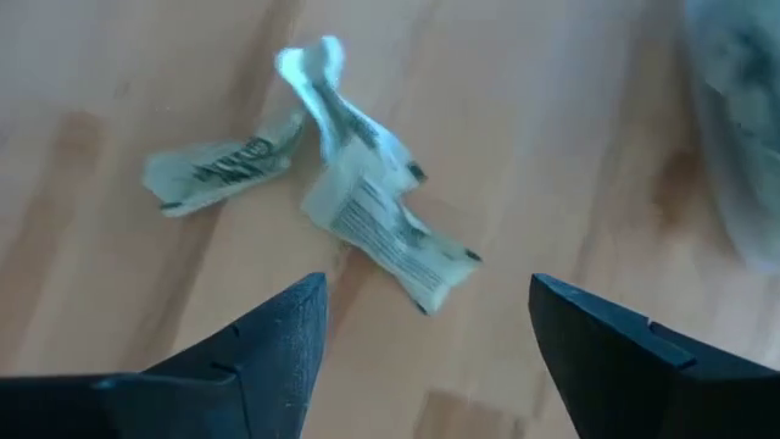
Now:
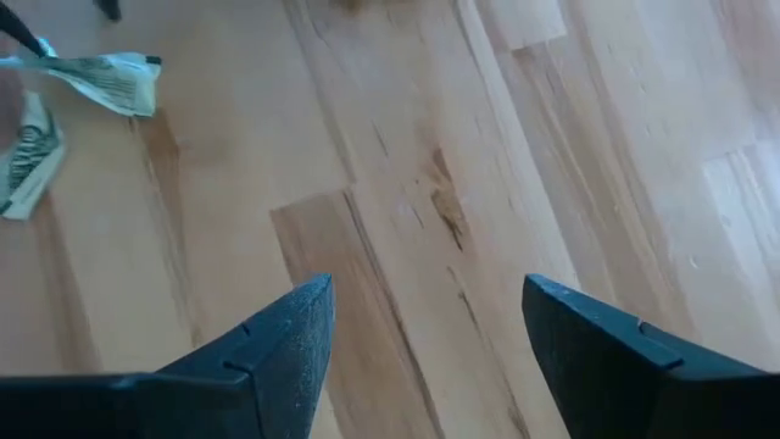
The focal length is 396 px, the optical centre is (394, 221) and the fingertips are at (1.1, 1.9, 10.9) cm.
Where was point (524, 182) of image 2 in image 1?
out of view
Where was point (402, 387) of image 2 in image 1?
out of view
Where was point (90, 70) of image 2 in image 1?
[352, 132]
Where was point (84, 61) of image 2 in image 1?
[355, 122]
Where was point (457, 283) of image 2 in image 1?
out of view
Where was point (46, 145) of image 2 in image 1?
[263, 163]
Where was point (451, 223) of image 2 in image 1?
out of view
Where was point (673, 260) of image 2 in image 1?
out of view
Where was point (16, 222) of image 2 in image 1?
[170, 219]
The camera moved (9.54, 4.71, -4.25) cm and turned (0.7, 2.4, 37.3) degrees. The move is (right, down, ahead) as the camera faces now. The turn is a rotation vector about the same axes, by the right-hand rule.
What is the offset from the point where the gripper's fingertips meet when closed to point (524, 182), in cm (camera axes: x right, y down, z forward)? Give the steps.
Match in image 1: out of view, so can't triangulate
Estimated depth ≈ 19.9 cm
Right of the camera = (x − centre x) × depth ÷ focal length = (524 − 394) × 19.9 ÷ 396 = 6.5 cm
Down from the camera = (y − centre y) × depth ÷ focal length = (182 − 221) × 19.9 ÷ 396 = -2.0 cm
From the fingertips = (right, down, depth) − fingertips = (6.5, -2.0, 19.9) − (1.1, 1.9, 10.9) = (5.4, -3.9, 9.0) cm
Between the fingers? no
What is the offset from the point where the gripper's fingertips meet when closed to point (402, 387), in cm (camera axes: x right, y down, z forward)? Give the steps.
Match in image 1: out of view, so can't triangulate
Estimated depth ≈ 18.4 cm
Right of the camera = (x − centre x) × depth ÷ focal length = (402 − 394) × 18.4 ÷ 396 = 0.4 cm
Down from the camera = (y − centre y) × depth ÷ focal length = (387 − 221) × 18.4 ÷ 396 = 7.7 cm
From the fingertips = (right, down, depth) − fingertips = (0.4, 7.7, 18.4) − (1.1, 1.9, 10.9) = (-0.7, 5.8, 7.5) cm
Between the fingers? no
